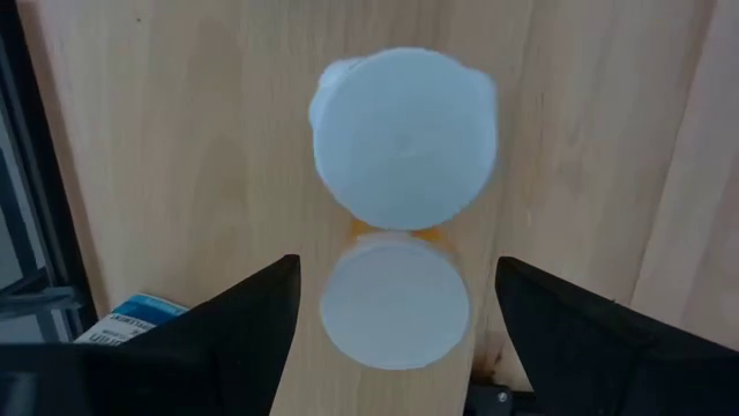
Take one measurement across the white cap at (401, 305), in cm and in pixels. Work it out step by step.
Real size ~ 4.2 cm
Endpoints: (332, 276), (464, 333)
Size in the image = sqrt((464 - 332)**2 + (333 - 276)**2) = 144 px
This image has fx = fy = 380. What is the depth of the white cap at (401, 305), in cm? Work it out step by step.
Distance = focal length * real size / size in the image = 380 * 4.2 / 144 = 11.1 cm
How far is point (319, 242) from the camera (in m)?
0.179
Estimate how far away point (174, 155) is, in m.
0.171
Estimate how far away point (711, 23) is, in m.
0.264
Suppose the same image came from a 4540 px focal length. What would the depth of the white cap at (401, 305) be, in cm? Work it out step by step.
Distance = focal length * real size / size in the image = 4540 * 4.2 / 144 = 132.4 cm
